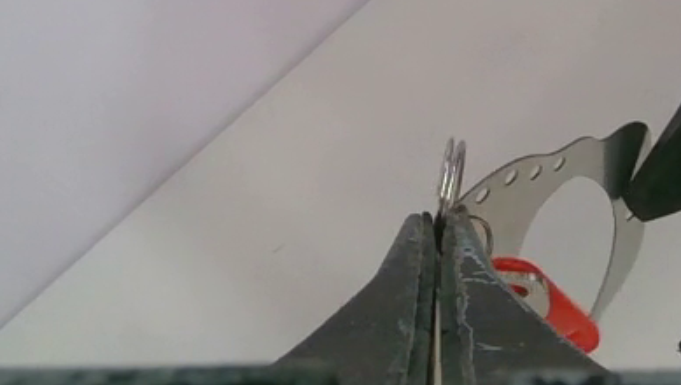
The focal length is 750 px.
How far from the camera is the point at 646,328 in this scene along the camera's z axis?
486 millimetres

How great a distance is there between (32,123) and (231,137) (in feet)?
0.596

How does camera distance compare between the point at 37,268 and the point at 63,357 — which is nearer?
the point at 63,357

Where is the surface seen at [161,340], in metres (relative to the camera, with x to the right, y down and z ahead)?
(-0.146, 0.123, 0.670)

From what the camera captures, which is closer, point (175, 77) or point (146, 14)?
point (146, 14)

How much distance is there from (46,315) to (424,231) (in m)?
0.683

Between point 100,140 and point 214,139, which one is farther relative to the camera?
point 214,139

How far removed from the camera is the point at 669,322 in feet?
1.581

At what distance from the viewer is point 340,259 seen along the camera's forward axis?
63.5cm

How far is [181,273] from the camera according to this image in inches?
27.75

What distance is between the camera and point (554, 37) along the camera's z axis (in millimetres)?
676

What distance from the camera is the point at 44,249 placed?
2.507 feet

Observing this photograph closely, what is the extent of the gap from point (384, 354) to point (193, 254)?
645mm

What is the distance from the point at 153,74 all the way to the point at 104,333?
23.9 centimetres

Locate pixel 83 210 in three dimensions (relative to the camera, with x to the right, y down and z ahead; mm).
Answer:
(-243, 16, 768)

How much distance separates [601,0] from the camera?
67.8cm

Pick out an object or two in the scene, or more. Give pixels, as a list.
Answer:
- keyring (564, 167)

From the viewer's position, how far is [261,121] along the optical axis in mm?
782
